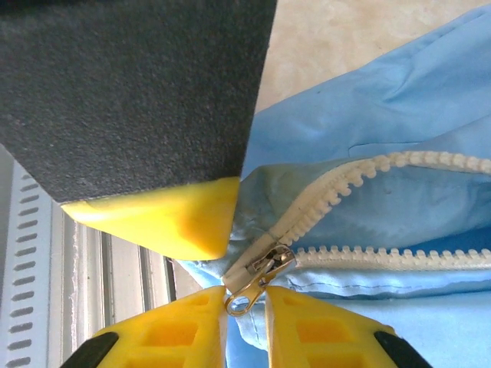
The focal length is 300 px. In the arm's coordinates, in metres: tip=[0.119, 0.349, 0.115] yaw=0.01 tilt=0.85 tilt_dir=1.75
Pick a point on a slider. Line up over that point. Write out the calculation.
Slider: at (264, 264)
Where the gripper would land: (249, 301)
Error right in the picture: about 0.005 m
Error up in the picture: about 0.012 m
Picture right, in the arm's axes = (cos(yaw), sin(yaw)) = (cos(0.01), sin(0.01)) = (1.000, 0.010)
Picture up, in the arm's axes = (-sin(yaw), cos(yaw)) = (-0.010, 1.000)
Move = error right * picture right + error up * picture up = 0.005 * (1.000, 0.010) + 0.012 * (-0.010, 1.000) = (0.005, 0.012) m
Goal = tip + move = (0.119, 0.349) + (0.005, 0.012) = (0.124, 0.361) m
Length of the move = sqrt(0.005^2 + 0.012^2) = 0.013 m
Already lined up (within 0.02 m)? 0.013 < 0.02, so yes
